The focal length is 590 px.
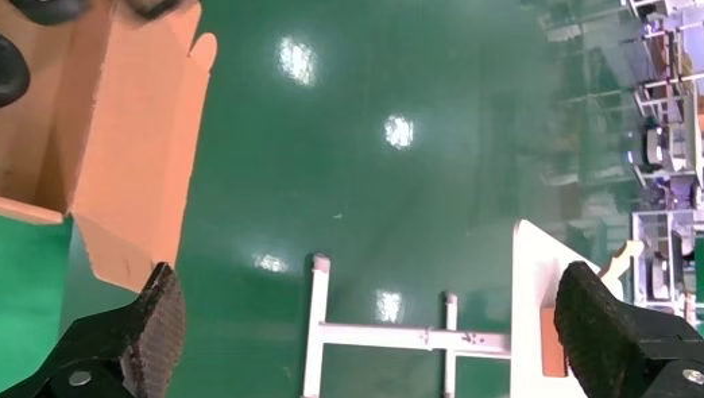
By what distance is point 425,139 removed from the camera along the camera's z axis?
7.506 ft

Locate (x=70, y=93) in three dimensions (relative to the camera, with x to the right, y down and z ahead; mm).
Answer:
(-234, -87, 487)

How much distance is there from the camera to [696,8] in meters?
5.588

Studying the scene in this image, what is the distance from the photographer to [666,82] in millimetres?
5322

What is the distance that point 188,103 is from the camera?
612 millimetres

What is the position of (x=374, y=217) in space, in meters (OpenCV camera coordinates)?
(0.071, 0.065, 1.954)

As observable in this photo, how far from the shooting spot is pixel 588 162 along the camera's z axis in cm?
417.5

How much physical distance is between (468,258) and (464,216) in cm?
17.9

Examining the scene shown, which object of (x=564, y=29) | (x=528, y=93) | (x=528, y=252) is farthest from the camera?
(x=564, y=29)

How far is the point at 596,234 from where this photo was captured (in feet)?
13.927

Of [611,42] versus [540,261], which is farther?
[611,42]

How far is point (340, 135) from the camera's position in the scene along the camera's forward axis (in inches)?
72.69

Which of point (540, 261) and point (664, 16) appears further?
point (664, 16)

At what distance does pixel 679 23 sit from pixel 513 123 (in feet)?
11.764

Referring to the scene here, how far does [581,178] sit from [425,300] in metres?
2.254

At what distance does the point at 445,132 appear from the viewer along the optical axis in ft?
7.985

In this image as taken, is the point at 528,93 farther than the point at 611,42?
No

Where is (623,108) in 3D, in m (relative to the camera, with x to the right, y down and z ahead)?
(2.346, -0.773, 5.234)

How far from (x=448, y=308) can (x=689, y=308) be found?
3.747 metres

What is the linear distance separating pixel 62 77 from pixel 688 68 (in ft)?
19.422

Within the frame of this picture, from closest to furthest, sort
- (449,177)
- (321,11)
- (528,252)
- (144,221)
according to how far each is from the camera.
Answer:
(144,221) → (528,252) → (321,11) → (449,177)

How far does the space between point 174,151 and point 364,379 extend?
4.550ft

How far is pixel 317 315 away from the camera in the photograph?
163.2 cm
